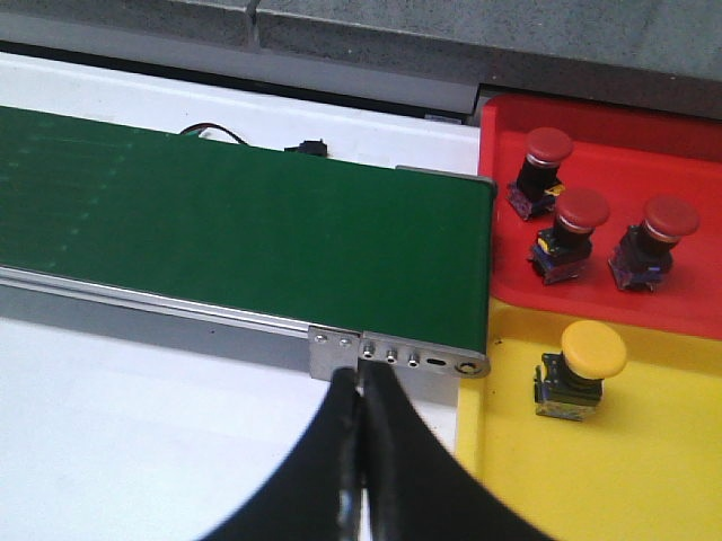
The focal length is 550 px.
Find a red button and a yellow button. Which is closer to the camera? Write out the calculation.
Red button: pixel (549, 145), depth ≈ 44.4 cm
Yellow button: pixel (592, 348), depth ≈ 33.1 cm
Compare the depths: 33.1 < 44.4
Closer: yellow button
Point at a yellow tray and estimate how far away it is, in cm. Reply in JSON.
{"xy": [633, 472], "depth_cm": 36.4}
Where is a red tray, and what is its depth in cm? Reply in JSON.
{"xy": [633, 154], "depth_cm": 55.7}
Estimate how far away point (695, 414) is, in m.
0.390
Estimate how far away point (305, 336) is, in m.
0.353
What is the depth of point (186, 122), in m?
0.558
